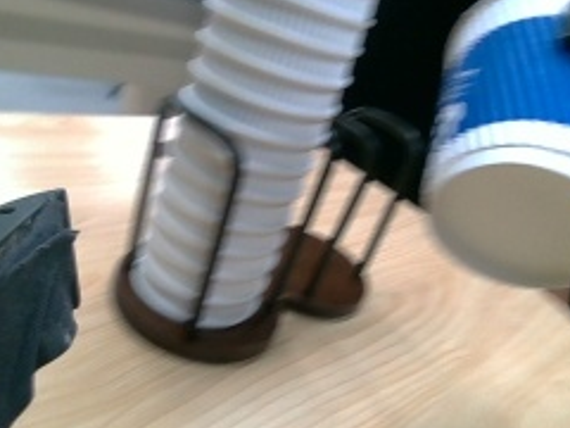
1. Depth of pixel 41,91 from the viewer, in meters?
1.727
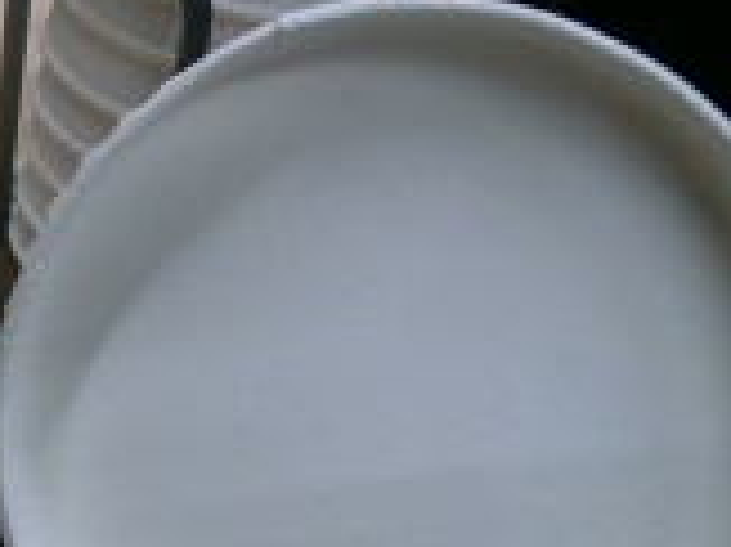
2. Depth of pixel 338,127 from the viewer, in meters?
0.081
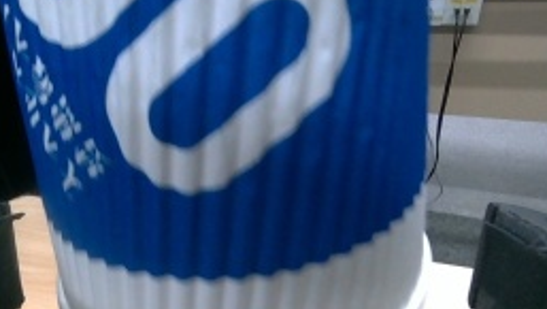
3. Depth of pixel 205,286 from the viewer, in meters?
0.069
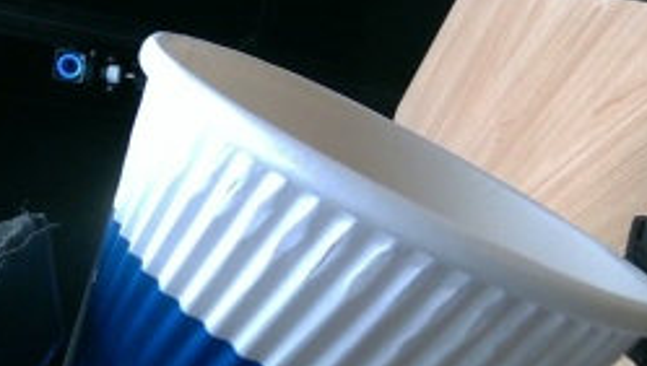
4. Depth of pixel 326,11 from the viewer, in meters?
1.368
